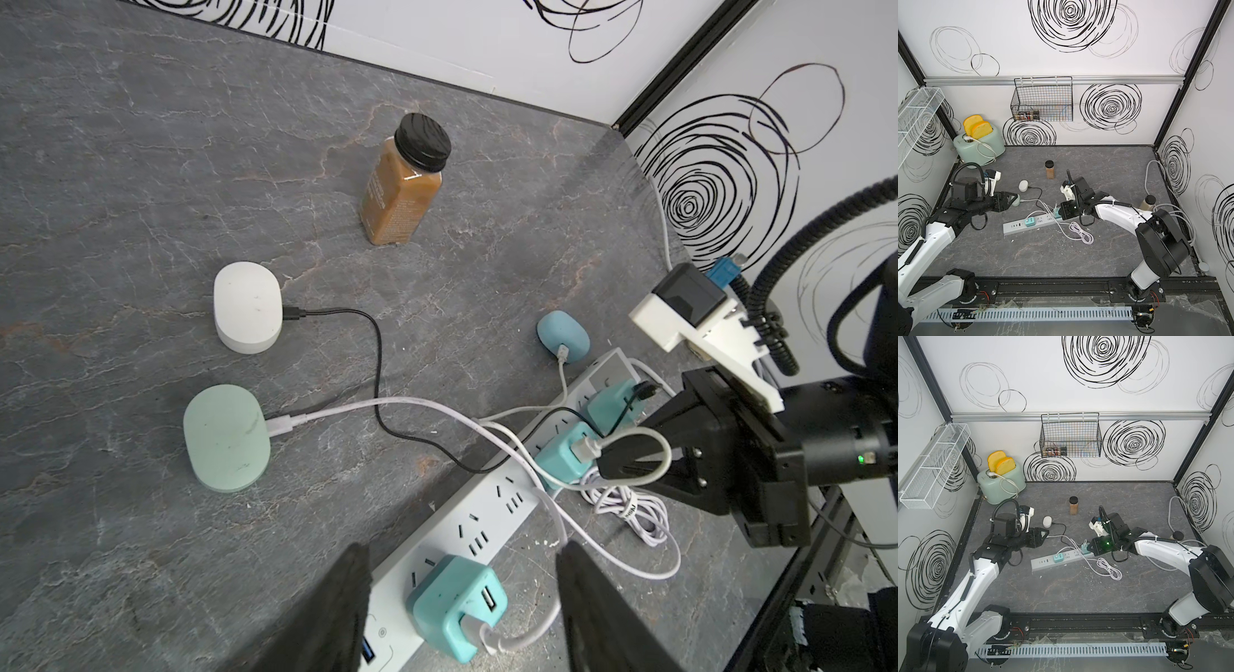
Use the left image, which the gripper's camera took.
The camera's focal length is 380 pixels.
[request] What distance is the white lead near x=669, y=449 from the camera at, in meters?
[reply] 0.242 meters.
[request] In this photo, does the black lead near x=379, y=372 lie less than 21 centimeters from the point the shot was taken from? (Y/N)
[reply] N
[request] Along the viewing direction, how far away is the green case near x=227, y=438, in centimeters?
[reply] The green case near x=227, y=438 sits about 22.2 centimeters away.
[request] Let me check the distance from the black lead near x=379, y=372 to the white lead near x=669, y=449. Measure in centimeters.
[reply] 21.7 centimeters or so.
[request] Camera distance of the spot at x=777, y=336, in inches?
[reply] 8.0 inches, roughly.
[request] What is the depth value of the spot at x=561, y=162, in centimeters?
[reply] Its depth is about 59.2 centimeters.
